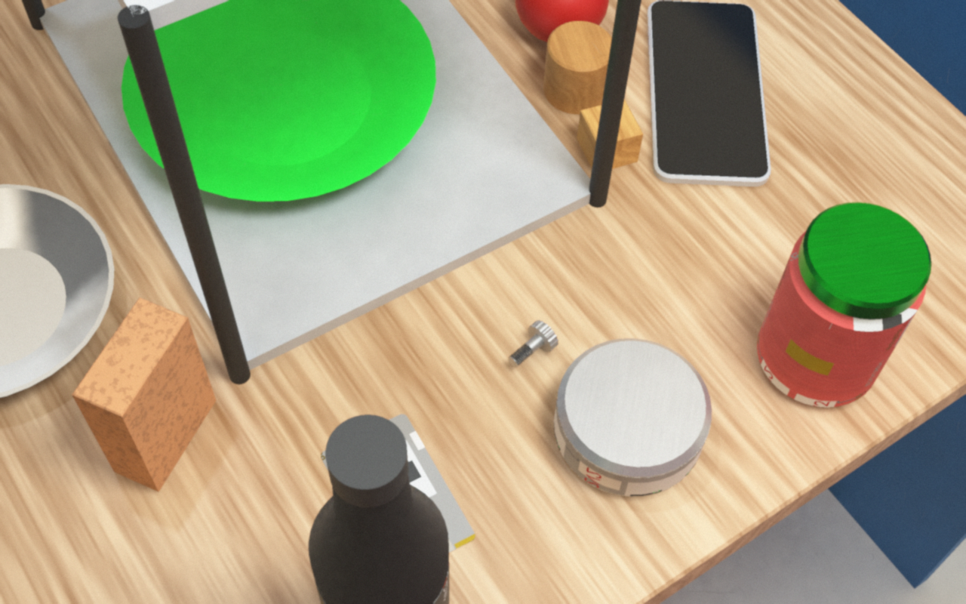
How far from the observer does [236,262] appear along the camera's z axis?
0.776 m

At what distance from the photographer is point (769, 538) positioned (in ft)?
5.103

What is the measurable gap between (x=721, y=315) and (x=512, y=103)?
0.198m

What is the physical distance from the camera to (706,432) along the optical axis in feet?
2.297

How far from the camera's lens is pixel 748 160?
82.8 cm

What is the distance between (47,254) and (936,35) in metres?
0.714

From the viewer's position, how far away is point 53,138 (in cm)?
83.6

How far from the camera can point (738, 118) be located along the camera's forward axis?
0.846 m

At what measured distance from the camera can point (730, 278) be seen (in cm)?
79.0

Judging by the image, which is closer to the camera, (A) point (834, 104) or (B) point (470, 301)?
(B) point (470, 301)

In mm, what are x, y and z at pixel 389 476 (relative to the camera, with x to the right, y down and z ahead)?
(-34, 63, 468)

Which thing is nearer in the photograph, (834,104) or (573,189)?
(573,189)

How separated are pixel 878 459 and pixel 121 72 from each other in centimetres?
96.7

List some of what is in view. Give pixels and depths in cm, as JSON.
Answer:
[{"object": "jar", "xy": [843, 303], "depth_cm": 65.5}, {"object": "bolt", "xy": [536, 341], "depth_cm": 74.9}]

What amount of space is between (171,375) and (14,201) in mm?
197

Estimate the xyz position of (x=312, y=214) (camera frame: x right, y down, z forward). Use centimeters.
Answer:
(-10.5, -5.4, 79.5)

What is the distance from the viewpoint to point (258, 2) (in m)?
0.869

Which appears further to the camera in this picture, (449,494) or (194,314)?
(194,314)
